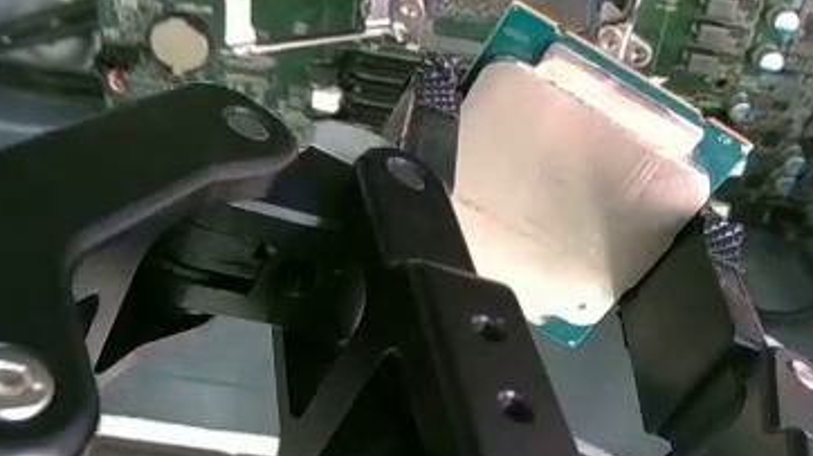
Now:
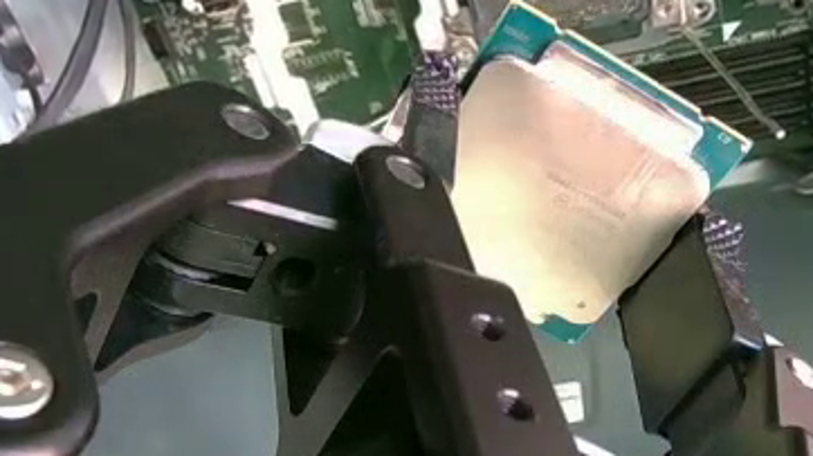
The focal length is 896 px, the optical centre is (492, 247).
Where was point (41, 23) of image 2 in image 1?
out of view
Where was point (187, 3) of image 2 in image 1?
out of view
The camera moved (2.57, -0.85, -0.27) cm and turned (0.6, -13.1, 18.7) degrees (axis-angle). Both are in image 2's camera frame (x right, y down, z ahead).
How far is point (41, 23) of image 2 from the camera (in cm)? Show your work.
In image 1: out of view, so can't triangulate
Depth by eye ≈ 32.5 cm
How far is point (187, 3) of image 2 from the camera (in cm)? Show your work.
In image 1: out of view, so can't triangulate
Depth by eye ≈ 30.4 cm
